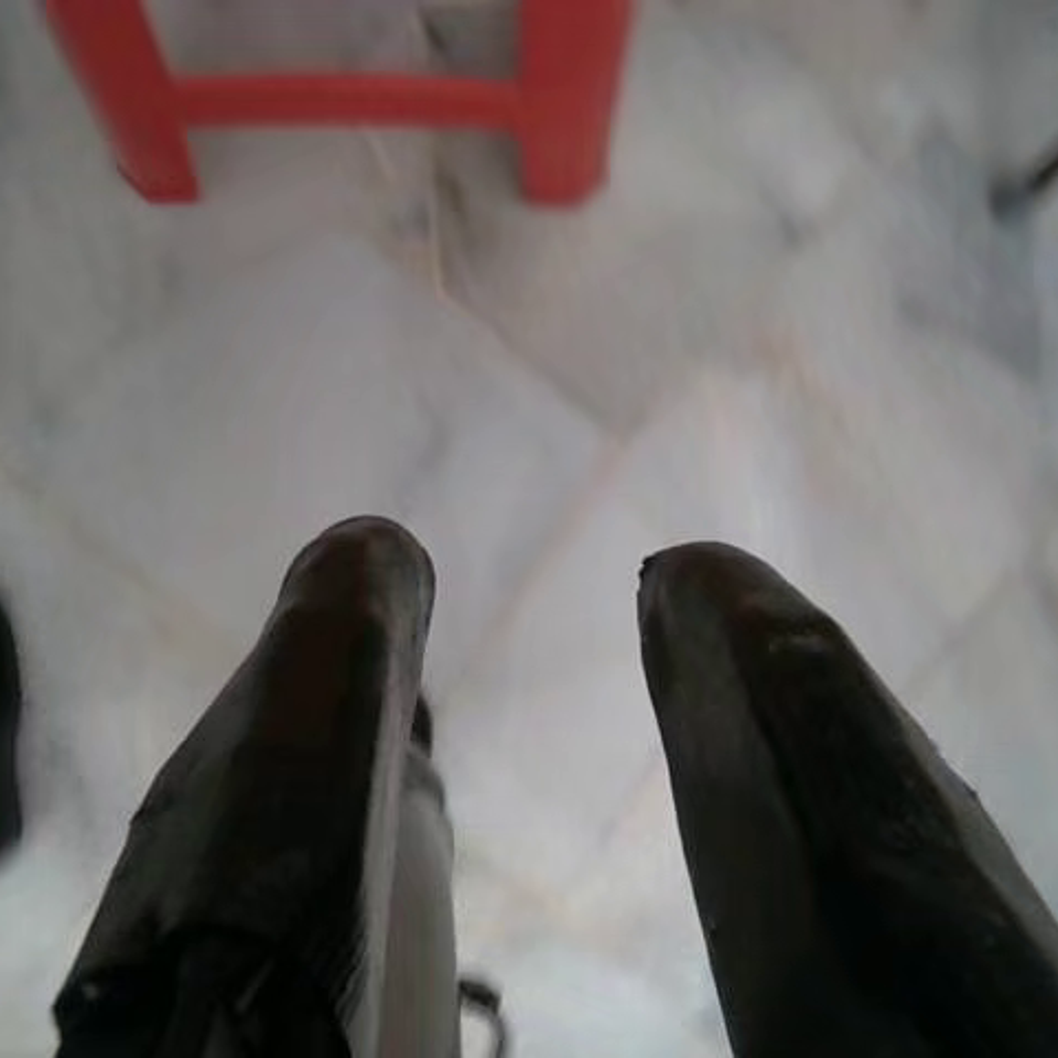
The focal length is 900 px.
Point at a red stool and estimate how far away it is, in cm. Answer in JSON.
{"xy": [560, 104], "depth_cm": 50.0}
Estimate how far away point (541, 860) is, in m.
0.650
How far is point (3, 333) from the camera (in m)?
0.626
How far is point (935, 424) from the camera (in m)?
0.673
